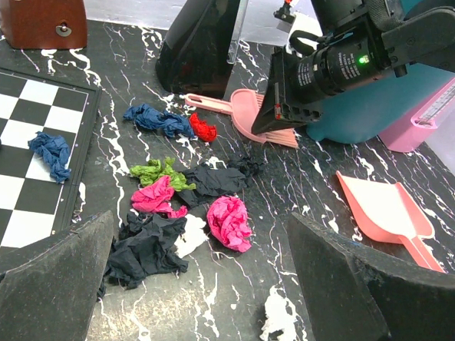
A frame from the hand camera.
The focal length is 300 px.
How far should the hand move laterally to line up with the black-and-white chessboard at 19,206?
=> Roughly 17.2 centimeters left.
